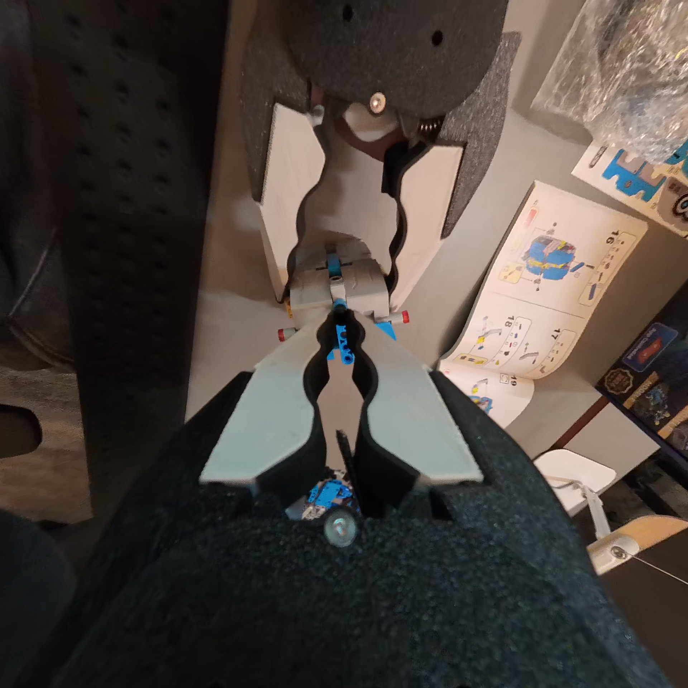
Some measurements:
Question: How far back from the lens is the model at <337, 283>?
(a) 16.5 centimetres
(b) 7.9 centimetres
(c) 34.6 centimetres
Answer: a

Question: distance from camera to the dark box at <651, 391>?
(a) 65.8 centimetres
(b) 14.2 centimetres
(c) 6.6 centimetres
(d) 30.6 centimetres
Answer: d

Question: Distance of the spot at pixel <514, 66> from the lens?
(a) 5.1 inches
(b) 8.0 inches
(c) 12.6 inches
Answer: b

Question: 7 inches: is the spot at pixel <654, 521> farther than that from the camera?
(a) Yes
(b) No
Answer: a

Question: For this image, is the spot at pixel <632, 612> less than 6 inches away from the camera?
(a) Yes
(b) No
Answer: b

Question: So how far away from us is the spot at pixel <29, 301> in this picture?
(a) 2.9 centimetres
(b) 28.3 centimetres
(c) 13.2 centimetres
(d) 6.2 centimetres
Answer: b

